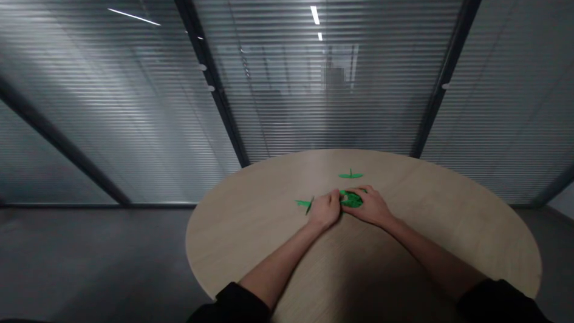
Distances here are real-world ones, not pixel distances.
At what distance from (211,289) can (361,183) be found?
49.3cm

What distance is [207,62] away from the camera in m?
1.06

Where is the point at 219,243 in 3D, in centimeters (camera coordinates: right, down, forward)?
(-13.8, 22.8, 40.7)

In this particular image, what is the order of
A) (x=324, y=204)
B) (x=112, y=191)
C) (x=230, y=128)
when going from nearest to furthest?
1. (x=324, y=204)
2. (x=230, y=128)
3. (x=112, y=191)

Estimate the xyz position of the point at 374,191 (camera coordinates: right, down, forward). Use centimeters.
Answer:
(22.4, 10.0, 44.7)

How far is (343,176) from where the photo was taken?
632 mm

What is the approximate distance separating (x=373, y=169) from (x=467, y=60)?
0.84 meters

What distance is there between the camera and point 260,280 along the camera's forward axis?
255mm

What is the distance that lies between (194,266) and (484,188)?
31.30 inches

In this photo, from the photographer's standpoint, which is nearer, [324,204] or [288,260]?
[288,260]

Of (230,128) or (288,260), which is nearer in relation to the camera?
(288,260)

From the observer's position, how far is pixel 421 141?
1030 millimetres

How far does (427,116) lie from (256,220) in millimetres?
1120

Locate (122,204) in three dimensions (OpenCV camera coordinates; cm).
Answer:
(-137.6, 50.6, 190.0)

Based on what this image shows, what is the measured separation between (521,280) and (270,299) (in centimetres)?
41.9

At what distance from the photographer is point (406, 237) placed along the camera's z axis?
0.30m

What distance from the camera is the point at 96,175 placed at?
99.25 inches

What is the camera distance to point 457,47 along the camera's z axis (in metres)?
0.78

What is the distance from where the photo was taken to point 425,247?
27.0 cm

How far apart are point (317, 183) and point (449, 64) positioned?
96.8 cm

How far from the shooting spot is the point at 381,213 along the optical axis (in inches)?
14.52

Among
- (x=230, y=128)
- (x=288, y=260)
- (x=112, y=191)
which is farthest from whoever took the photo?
(x=112, y=191)
